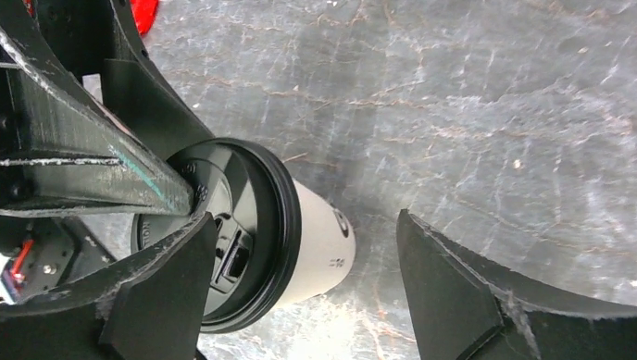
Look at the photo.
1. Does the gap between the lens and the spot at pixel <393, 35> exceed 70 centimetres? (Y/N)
N
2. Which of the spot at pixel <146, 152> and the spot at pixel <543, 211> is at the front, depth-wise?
the spot at pixel <146, 152>
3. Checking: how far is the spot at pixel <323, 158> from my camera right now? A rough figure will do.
29 centimetres
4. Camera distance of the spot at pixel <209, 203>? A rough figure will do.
17 centimetres
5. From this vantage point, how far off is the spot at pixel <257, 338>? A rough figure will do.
28 centimetres
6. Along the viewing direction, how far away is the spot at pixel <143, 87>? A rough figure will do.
22 centimetres
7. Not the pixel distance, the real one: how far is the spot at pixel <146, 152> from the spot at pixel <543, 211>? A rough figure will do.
21 centimetres
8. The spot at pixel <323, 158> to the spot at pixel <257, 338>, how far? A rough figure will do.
14 centimetres
